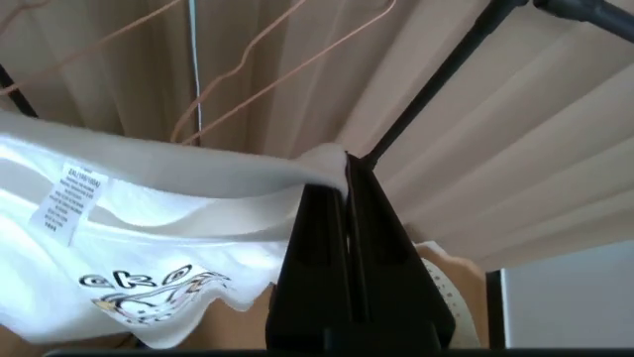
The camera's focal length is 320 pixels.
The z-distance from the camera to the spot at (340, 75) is 749 mm.
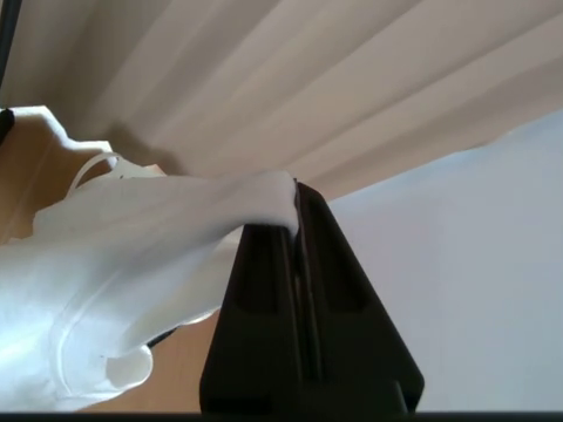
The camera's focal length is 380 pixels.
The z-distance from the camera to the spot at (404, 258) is 1053 mm.
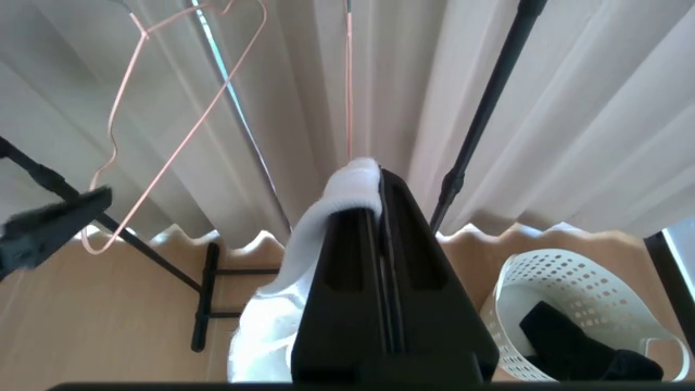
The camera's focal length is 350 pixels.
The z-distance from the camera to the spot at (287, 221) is 1217 mm.
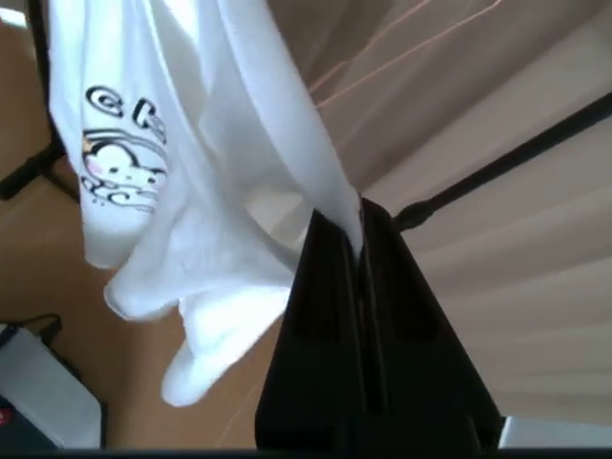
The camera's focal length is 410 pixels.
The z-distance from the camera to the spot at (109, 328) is 1167 mm.
